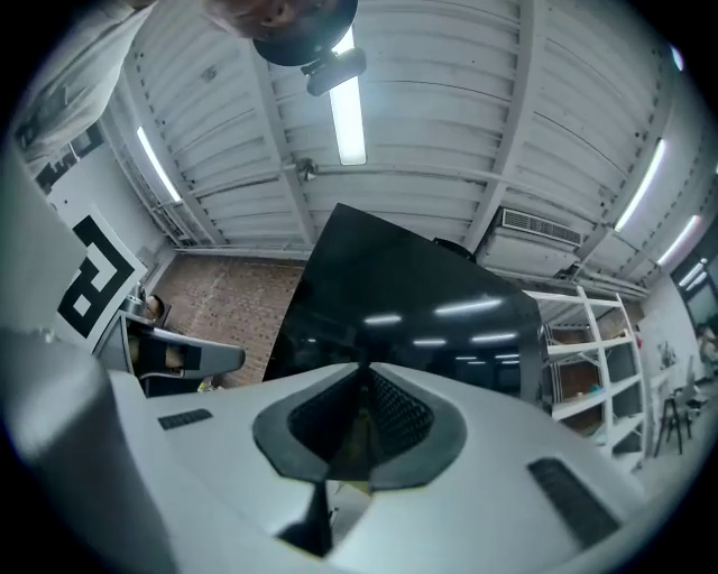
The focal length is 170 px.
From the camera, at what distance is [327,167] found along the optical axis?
4.802 feet

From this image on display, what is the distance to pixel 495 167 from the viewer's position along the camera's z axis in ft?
3.659

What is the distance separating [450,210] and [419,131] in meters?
0.859

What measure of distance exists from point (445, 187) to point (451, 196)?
0.383 feet

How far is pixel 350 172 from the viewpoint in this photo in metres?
1.507

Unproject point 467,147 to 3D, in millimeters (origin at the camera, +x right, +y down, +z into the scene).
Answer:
(894, -1173, 1076)

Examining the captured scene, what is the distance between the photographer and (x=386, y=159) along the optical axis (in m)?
1.355

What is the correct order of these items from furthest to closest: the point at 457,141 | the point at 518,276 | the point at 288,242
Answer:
the point at 288,242 → the point at 518,276 → the point at 457,141

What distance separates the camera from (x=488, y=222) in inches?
55.37

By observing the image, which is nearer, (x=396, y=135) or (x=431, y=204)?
(x=396, y=135)

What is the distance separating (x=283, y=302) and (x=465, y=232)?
2308 mm

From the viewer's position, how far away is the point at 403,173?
4.696 feet

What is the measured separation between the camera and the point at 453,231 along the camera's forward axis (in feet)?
5.939

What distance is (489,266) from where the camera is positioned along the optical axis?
5.458 ft

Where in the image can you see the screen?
(415, 304)

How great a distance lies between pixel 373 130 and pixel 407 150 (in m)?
0.352

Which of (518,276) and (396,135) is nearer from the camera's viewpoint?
(396,135)

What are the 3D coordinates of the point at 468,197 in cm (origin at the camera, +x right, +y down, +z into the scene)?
(106.9, -87.4, 144.8)
